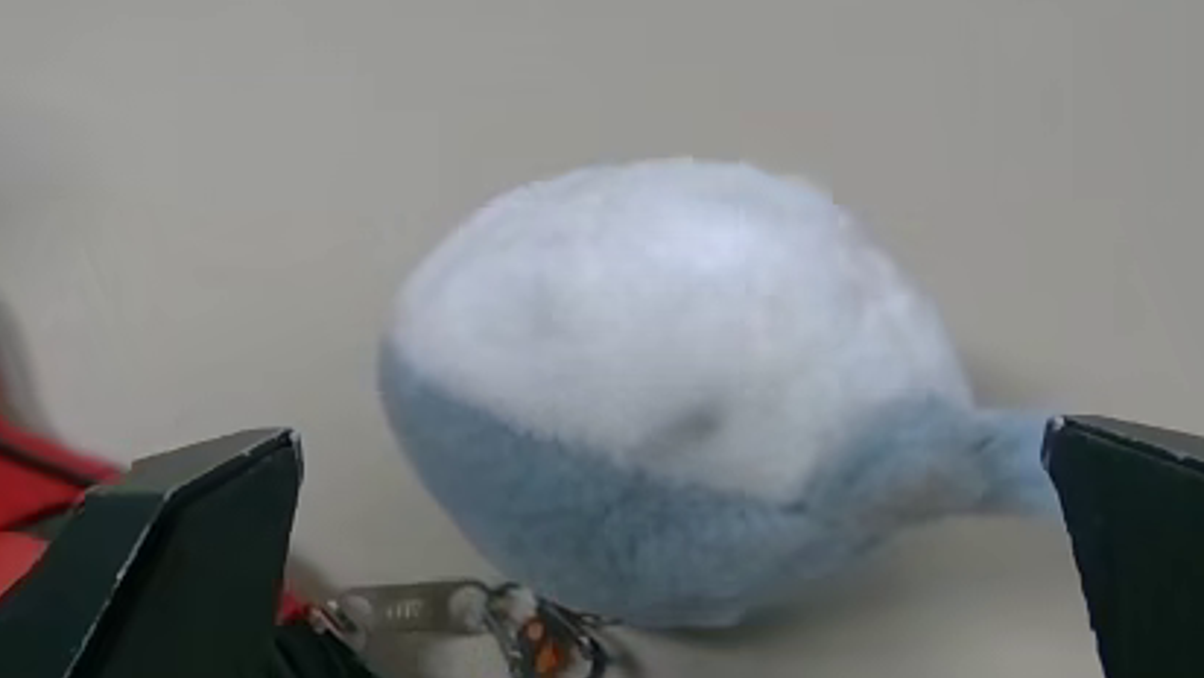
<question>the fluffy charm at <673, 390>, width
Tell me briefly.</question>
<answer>Around 69 mm, I'd say.</answer>
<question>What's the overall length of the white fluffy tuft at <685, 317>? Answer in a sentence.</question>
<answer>It comes to about 65 mm.</answer>
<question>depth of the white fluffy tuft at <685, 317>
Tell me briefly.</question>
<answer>Roughly 135 mm from the viewpoint.</answer>
